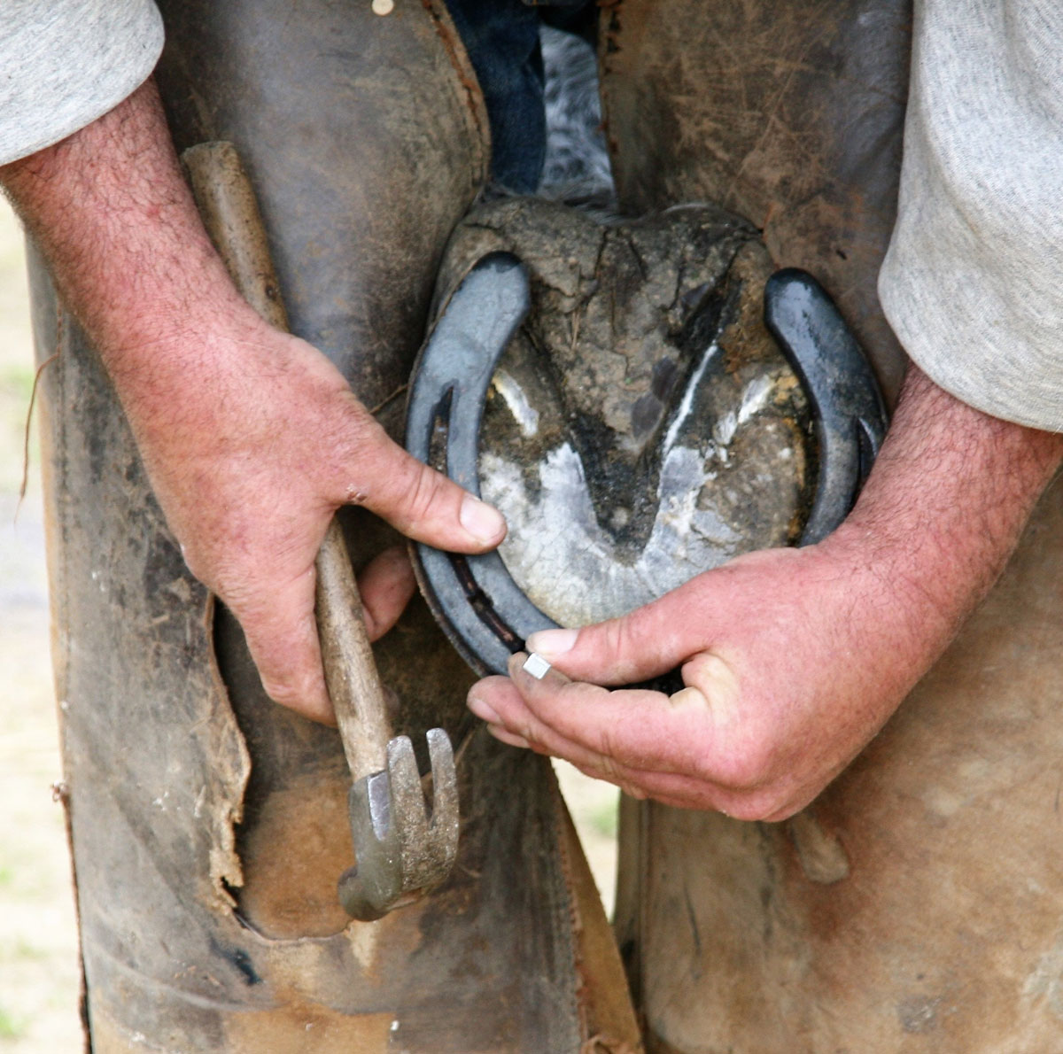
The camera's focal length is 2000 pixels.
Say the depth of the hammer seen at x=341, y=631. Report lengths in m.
~0.614 m
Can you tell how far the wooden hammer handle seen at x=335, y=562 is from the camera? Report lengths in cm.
~61.9 cm
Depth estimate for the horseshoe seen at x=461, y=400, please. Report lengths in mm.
~634 mm
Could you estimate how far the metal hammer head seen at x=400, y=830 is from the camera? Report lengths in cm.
~58.6 cm
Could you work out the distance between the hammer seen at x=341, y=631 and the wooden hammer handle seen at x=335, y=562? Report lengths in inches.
~0.9 in
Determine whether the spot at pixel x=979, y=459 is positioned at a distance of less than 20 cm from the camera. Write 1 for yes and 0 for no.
0
